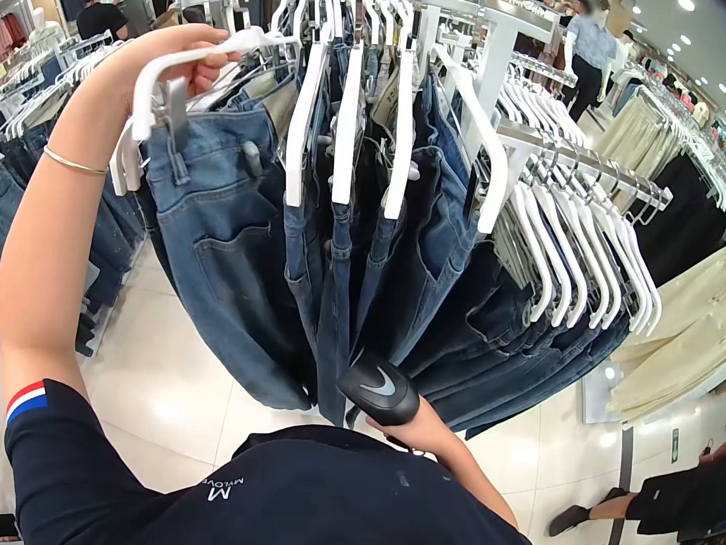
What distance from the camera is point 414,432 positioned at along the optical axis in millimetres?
354

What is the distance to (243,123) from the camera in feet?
0.87

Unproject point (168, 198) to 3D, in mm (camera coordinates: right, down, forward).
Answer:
(-154, -62, 215)

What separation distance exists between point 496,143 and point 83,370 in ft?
6.12

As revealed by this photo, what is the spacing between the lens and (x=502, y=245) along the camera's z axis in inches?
18.55

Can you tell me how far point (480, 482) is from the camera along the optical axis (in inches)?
13.14

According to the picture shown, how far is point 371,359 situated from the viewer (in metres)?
0.39

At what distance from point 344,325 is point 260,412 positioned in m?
1.06

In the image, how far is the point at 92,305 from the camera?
3.548 feet

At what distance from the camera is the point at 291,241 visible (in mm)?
289

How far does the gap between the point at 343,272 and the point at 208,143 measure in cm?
17.7

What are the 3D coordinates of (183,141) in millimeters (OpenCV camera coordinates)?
(-138, -106, 205)

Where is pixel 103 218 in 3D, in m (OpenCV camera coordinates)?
(-1.151, -0.257, 1.051)

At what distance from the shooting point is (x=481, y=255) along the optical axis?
0.57m

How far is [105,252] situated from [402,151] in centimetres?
147.5

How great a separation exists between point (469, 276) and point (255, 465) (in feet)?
1.57

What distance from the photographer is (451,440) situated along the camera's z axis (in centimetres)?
35.4
